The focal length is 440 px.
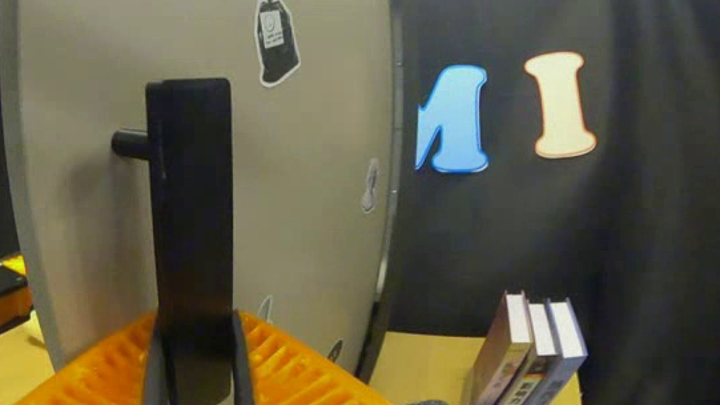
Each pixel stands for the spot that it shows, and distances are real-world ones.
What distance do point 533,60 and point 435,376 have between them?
0.777m

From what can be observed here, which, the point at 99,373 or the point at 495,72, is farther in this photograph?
the point at 495,72

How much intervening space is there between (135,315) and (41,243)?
49mm

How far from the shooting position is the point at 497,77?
93.5cm

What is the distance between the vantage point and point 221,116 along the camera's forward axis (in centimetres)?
11.1

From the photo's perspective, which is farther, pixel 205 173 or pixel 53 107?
pixel 205 173

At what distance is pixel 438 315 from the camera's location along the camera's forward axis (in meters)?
0.978

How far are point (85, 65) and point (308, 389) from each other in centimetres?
11.5

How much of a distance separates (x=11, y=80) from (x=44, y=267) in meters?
0.058

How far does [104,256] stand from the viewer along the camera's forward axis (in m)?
0.108

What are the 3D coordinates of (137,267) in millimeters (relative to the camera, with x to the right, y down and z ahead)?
(-69, 26, 123)

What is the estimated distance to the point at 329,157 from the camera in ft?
0.859

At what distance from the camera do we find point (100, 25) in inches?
3.59

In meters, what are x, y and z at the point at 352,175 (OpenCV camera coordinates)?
(-0.006, -0.022, 0.305)

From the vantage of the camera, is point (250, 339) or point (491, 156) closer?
point (250, 339)

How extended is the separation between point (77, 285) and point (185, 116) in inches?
2.55

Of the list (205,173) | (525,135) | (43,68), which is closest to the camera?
(43,68)

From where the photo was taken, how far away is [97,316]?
0.358 feet

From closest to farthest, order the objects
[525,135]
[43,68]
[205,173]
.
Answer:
[43,68]
[205,173]
[525,135]

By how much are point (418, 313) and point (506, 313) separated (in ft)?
1.454

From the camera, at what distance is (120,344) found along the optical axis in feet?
0.354

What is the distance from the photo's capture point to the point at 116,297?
116 millimetres

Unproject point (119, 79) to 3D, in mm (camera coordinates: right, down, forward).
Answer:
(-68, -40, 102)
